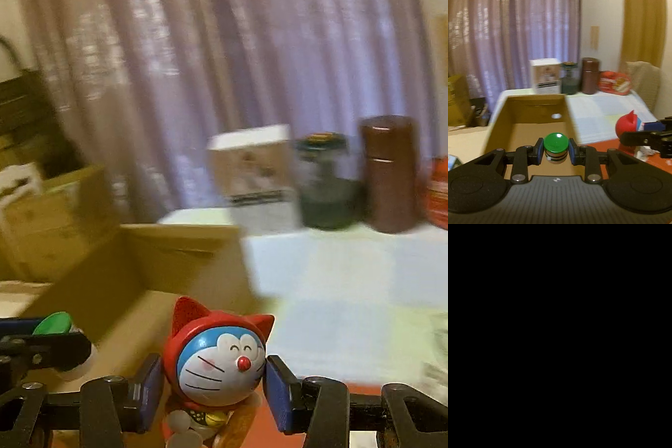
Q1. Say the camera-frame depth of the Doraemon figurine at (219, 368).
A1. It's 11.5 centimetres away.

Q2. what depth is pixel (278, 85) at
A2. Depth: 147.8 centimetres.

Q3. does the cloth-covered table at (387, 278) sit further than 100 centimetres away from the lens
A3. Nope

